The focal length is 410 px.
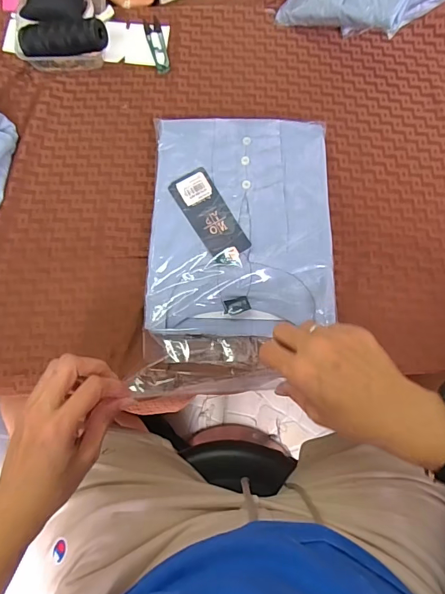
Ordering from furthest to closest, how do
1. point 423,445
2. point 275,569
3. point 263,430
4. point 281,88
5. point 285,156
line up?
1. point 263,430
2. point 281,88
3. point 285,156
4. point 275,569
5. point 423,445

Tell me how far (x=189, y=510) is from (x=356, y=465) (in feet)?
0.728

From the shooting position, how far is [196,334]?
1.475 feet

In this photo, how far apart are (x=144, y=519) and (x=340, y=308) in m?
0.322

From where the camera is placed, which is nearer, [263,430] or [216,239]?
[216,239]

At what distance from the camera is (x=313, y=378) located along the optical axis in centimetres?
31.1

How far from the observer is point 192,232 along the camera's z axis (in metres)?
0.472

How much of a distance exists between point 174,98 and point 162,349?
0.354 m

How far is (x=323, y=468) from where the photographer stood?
54.5 centimetres

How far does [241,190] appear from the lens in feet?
1.579

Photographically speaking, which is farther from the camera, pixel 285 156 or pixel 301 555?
pixel 285 156

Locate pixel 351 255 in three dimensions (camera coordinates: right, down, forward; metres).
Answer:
(0.157, -0.050, 0.498)

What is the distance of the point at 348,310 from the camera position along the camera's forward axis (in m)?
0.476

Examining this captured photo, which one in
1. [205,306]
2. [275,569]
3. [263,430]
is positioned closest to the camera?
[275,569]

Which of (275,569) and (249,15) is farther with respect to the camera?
(249,15)

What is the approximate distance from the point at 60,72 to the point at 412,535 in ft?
2.419

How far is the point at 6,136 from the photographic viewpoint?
1.710 ft

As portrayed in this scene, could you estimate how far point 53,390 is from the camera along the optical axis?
0.331 metres

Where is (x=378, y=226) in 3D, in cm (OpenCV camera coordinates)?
(19.5, -8.8, 51.0)

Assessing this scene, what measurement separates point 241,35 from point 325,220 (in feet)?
1.083

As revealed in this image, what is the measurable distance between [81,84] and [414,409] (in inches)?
22.57

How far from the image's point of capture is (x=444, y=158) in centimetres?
53.9

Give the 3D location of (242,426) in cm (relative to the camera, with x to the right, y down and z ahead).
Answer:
(5.1, 33.1, 104.9)
